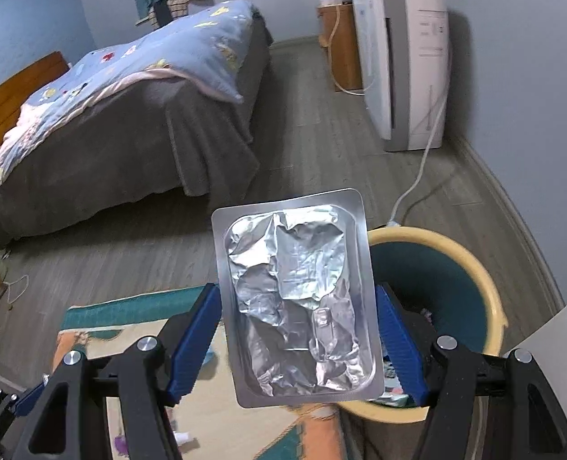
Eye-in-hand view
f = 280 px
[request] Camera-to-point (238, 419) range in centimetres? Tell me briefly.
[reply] In this image, the depth of point (238, 419) is roughly 27.5 cm.
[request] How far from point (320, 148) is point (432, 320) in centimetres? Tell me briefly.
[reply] From point (432, 320) to point (320, 148) it is 77.0 cm.
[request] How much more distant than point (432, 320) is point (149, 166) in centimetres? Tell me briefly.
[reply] Depth-wise, point (149, 166) exceeds point (432, 320) by 30.3 cm.
